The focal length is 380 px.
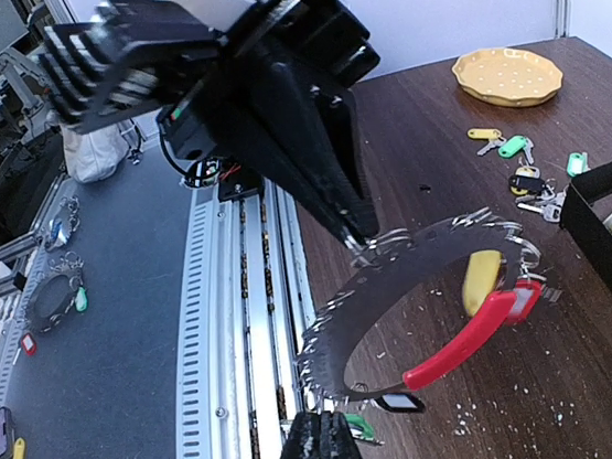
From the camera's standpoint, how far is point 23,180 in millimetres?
2968

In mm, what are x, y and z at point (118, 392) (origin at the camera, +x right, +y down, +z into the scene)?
(-217, 187, 368)

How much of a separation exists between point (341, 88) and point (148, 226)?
46.4 cm

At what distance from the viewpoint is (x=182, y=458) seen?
11.85 inches

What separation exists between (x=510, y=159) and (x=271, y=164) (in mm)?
408

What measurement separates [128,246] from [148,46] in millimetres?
515

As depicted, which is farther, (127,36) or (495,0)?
(495,0)

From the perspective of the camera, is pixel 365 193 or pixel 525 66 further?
pixel 525 66

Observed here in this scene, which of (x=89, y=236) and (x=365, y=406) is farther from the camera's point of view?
(x=89, y=236)

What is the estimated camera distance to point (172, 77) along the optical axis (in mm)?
110

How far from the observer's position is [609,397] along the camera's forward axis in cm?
22.5

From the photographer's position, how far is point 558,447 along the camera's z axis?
21.9cm

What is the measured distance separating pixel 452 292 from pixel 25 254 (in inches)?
30.55

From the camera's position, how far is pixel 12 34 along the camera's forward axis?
340.2 cm

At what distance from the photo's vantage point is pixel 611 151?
1.279 feet

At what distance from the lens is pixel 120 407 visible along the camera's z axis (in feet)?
1.157

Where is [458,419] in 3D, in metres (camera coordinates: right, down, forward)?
(0.125, 0.158, 0.266)
